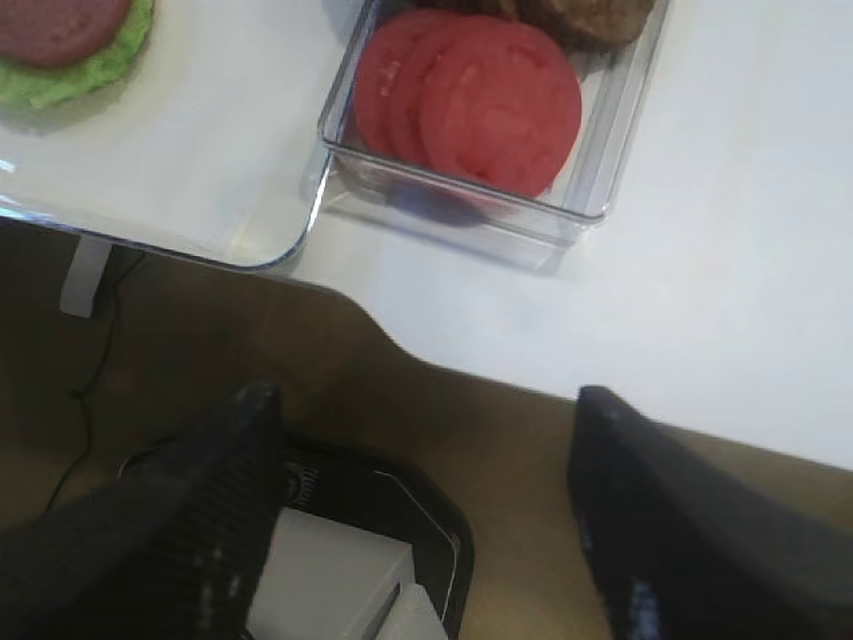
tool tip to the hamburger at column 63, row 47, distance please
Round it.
About 31 cm straight-line.
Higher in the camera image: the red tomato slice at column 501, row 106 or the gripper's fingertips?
The red tomato slice at column 501, row 106 is higher in the camera image.
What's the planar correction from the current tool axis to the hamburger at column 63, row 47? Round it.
Aligning the claw with the hamburger at column 63, row 47 in the gripper's frame takes 18 cm to the left and 7 cm up.
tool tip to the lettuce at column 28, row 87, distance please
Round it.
About 31 cm straight-line.
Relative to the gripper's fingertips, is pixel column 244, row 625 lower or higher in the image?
Pixel column 244, row 625 is lower in the image.
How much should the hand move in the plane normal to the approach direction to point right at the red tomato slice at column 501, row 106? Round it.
You'd move 3 cm to the right and 4 cm up.
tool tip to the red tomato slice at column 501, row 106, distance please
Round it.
About 20 cm straight-line.
